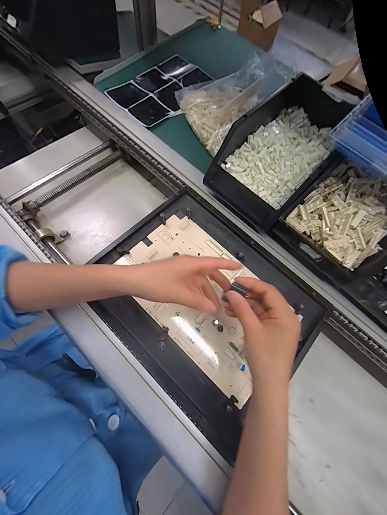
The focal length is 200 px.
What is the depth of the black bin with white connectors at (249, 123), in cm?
38.3
